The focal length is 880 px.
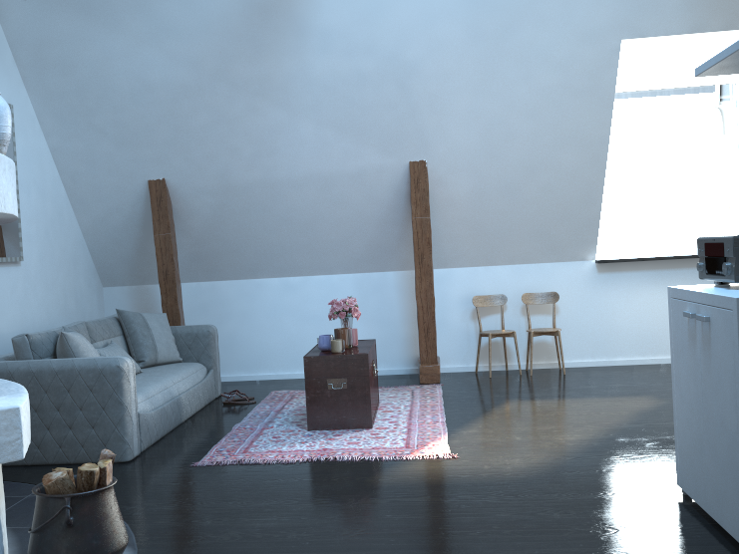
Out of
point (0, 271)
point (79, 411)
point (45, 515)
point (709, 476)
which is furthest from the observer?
point (0, 271)

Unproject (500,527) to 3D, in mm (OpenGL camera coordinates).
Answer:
(529, -1020, -3634)

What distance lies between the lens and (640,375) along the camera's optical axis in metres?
7.43

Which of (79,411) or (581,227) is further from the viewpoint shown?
(581,227)

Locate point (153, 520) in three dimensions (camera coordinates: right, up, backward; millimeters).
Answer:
(-972, -1096, -3924)

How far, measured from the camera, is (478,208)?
25.1 feet

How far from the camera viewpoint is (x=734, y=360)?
125 inches

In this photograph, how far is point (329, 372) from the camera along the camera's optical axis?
5746mm

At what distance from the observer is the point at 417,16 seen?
645cm

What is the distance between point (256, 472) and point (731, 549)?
239cm

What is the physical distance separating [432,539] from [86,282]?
5.30m

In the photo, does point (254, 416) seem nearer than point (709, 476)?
No

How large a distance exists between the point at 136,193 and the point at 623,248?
4.40 metres

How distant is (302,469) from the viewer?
15.5 feet

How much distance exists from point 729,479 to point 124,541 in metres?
2.29

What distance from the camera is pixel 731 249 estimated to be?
11.6 feet

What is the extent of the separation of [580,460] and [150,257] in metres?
4.74

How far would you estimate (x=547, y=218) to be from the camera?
304 inches

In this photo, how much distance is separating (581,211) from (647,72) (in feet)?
4.75

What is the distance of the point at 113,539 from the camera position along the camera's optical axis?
3346 mm

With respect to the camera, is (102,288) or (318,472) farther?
(102,288)

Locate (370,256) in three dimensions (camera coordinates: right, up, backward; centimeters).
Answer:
(1, 19, -802)

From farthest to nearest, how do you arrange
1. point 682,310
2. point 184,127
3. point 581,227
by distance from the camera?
point 581,227, point 184,127, point 682,310
